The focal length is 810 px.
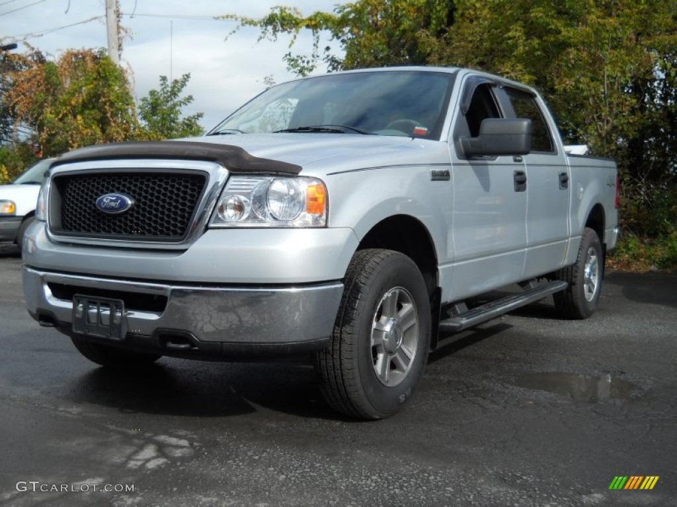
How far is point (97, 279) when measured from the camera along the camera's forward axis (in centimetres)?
374

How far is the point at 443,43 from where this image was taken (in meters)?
12.5

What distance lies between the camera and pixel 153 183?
3719mm

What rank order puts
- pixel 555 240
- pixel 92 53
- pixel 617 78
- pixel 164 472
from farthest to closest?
pixel 92 53
pixel 617 78
pixel 555 240
pixel 164 472

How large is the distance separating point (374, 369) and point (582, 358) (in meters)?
2.25

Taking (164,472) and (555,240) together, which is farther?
(555,240)

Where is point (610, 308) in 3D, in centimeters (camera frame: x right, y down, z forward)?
(259, 53, 770)

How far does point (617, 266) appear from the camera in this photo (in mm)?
10625

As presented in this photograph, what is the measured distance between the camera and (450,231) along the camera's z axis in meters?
4.53

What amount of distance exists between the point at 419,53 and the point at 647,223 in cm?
476

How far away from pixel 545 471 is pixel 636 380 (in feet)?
6.06

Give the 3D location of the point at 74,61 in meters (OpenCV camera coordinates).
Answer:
(-6.87, -5.00, 21.06)

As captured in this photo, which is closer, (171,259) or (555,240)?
(171,259)

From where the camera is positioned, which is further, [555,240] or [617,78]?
[617,78]

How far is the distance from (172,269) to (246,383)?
145cm

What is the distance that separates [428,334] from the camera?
4.28m

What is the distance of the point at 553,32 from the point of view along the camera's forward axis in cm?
1072

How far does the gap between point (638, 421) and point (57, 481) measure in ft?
9.11

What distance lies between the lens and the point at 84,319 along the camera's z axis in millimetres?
3771

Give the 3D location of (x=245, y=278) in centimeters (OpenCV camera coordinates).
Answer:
(-39, 11, 342)

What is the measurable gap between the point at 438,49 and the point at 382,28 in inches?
83.4

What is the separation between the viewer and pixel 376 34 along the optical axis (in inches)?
554

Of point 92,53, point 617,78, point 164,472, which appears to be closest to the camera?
point 164,472
